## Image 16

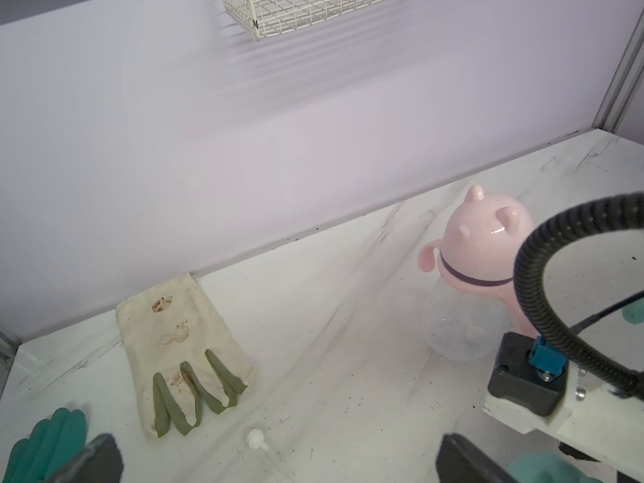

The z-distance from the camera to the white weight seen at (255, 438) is 34 centimeters.
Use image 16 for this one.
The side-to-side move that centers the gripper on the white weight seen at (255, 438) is 3 centimeters to the left.
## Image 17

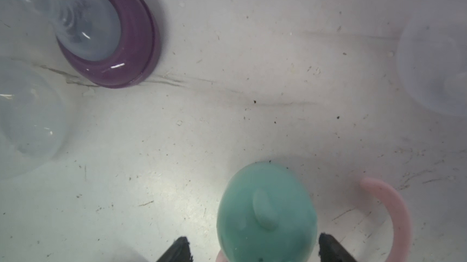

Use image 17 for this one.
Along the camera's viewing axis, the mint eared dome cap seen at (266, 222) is 9 centimeters out.
